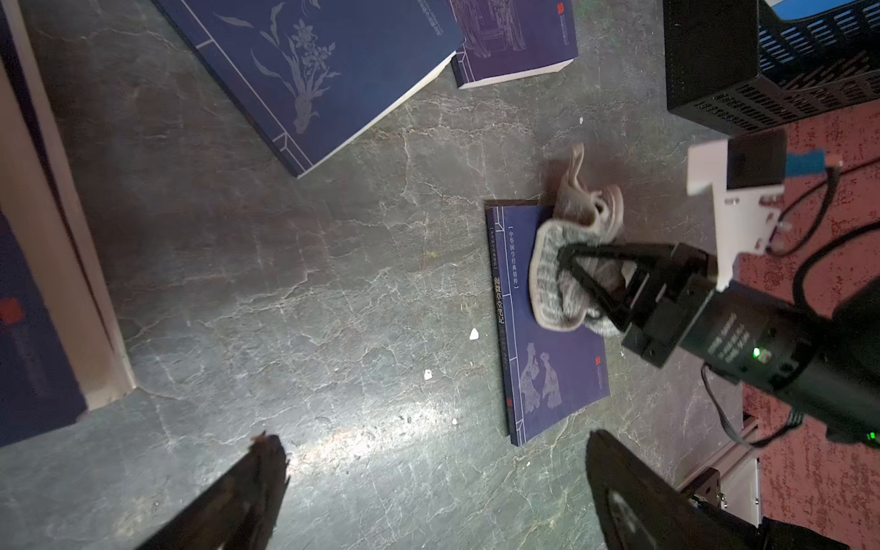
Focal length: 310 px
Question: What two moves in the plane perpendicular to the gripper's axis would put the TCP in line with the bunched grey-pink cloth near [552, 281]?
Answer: right by 0.104 metres; down by 0.043 metres

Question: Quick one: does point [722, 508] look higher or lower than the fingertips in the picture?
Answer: lower

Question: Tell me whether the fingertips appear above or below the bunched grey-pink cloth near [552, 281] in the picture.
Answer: below

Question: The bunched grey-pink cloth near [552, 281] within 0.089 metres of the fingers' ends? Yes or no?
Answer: no

